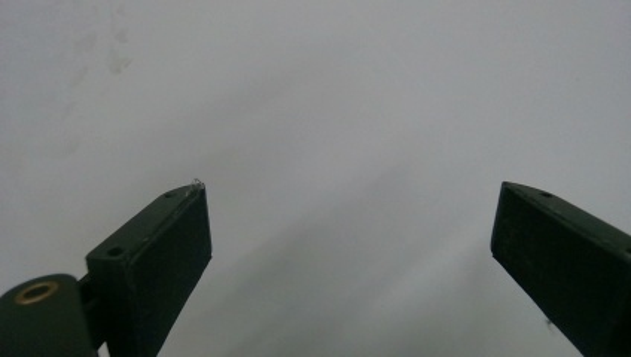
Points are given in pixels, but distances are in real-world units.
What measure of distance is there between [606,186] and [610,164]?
0.013m

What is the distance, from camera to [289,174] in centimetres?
15.2

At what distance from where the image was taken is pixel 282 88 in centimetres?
17.2

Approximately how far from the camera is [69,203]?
0.490 feet

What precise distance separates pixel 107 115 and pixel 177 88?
0.126 feet

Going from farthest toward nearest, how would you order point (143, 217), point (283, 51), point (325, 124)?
point (283, 51) > point (325, 124) > point (143, 217)

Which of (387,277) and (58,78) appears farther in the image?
(58,78)

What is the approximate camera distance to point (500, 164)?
150mm

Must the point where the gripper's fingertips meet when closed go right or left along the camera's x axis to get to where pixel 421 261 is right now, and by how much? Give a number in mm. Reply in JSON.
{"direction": "right", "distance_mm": 34}

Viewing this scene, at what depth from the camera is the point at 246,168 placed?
154 millimetres

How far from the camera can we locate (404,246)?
136mm

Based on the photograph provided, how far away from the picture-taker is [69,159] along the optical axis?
0.520 ft

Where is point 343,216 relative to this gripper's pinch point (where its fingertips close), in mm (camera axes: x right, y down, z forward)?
(2, 9, 29)

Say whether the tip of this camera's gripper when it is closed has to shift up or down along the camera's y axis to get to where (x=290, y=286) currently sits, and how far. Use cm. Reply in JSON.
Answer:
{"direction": "down", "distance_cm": 3.6}

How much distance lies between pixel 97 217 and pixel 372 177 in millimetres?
127

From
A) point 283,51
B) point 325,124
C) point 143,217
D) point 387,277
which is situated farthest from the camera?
point 283,51

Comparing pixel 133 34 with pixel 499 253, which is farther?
pixel 133 34

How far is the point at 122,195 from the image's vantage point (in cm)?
15.0

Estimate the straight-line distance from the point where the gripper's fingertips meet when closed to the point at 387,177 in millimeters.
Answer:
43

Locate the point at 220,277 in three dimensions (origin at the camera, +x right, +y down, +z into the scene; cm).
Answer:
(-3.9, 4.1, 13.4)

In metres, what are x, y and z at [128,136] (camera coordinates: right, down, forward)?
(-0.095, -0.022, 0.163)

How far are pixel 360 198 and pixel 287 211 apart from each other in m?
0.033

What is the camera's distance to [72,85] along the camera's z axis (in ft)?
0.582

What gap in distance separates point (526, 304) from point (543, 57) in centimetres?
13.3

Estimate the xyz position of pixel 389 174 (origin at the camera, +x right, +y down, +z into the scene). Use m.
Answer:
(0.034, -0.002, 0.150)

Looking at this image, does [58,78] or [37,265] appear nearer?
[37,265]

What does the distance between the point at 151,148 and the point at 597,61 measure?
23.9cm
